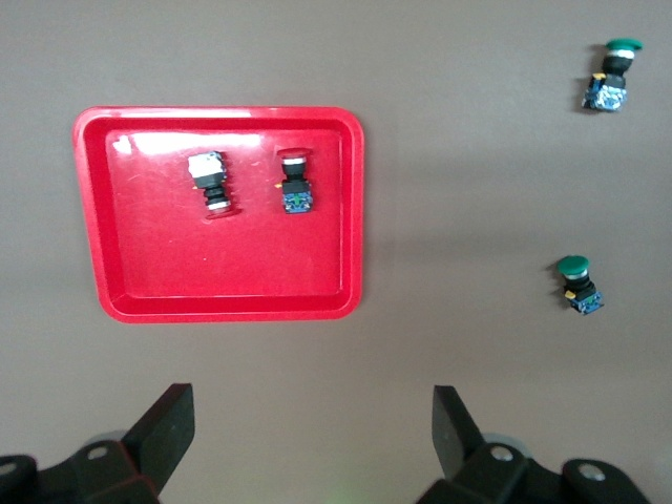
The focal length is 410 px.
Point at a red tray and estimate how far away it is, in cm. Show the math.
Location: (171, 263)
Edge pixels: (85, 214), (361, 214)
Size in the image = 361 − 85 = 276 px
True size ≈ 33.3 cm
Depth = focal length × true size / size in the image = 410 × 33.3 / 276 = 49.5 cm
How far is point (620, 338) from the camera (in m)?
0.61
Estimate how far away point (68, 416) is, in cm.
58.1
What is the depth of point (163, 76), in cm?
47.1
